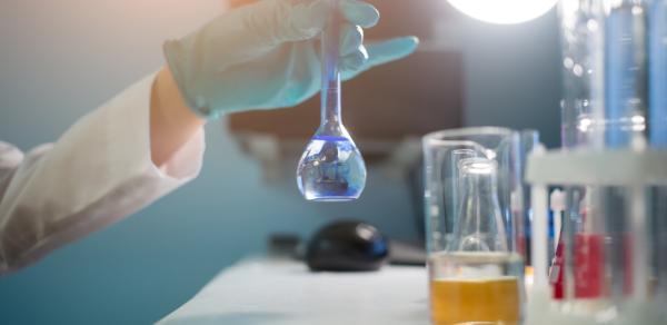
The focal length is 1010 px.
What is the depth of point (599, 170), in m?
0.619
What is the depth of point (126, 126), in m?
0.908
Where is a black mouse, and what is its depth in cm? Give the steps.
Position in the image: (347, 247)
Edge pixels: (306, 250), (388, 245)
Apparent size = √((388 - 306)² + (250 - 245)²) = 82 px
Physical size ≈ 8.5 cm
Depth = focal length × physical size / apparent size = 1010 × 8.5 / 82 = 104.7 cm
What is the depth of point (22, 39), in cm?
92.3
